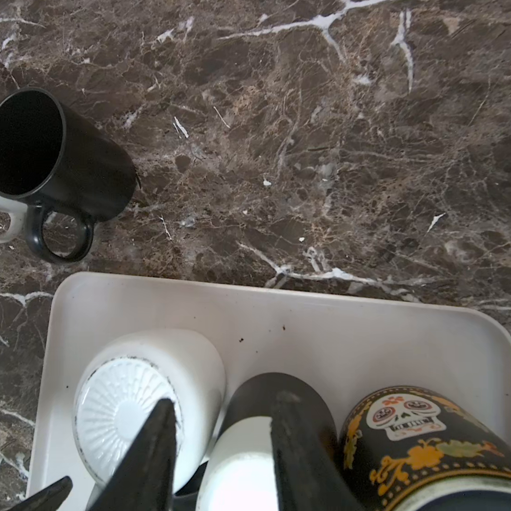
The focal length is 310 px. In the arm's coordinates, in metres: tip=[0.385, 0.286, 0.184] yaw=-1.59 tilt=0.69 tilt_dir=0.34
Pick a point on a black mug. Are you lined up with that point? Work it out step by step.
Black mug: at (32, 164)
Going straight down, the gripper lands at: (277, 337)
Offset right in the picture ≈ -0.208 m
Offset up in the picture ≈ 0.141 m
Picture right, in the arm's axes = (cos(yaw), sin(yaw)) = (cos(-1.59), sin(-1.59)) = (-0.019, -1.000)
Picture up, in the arm's axes = (-sin(yaw), cos(yaw)) = (1.000, -0.019)
Move = offset right × picture right + offset up × picture up = -0.208 × (-0.019, -1.000) + 0.141 × (1.000, -0.019) = (0.145, 0.205) m
Target = tip + move = (0.385, 0.286) + (0.145, 0.205) = (0.530, 0.491) m
Length of the move = √(0.145² + 0.205²) = 0.251 m
Lined up (within 0.02 m)? 0.251 ≥ 0.02, so no
